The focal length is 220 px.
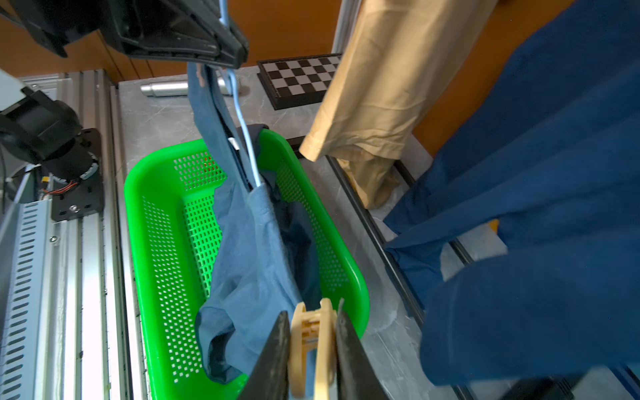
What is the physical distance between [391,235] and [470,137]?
8.67 inches

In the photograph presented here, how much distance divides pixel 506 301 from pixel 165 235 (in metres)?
0.418

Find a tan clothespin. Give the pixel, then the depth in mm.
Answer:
(311,340), 90 mm

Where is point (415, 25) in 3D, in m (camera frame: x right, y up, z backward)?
(0.065, 0.101, -0.143)

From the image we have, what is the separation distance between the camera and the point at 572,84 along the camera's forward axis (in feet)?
0.721

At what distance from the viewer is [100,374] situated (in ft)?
0.994

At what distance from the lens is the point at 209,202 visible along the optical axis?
0.441m

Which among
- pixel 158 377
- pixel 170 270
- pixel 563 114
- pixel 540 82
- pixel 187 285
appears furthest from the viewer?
pixel 187 285

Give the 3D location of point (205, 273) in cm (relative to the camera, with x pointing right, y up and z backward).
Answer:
(-18.1, -12.1, -37.4)

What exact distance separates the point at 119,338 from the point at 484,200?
49.0 cm

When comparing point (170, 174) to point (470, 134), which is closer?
point (470, 134)

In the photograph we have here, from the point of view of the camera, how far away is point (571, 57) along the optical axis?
9.23 inches

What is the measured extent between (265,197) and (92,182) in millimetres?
460

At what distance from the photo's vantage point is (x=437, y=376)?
0.141 m

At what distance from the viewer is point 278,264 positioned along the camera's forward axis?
0.559ft

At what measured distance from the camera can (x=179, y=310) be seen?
30.9cm

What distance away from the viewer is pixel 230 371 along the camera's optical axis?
309 mm
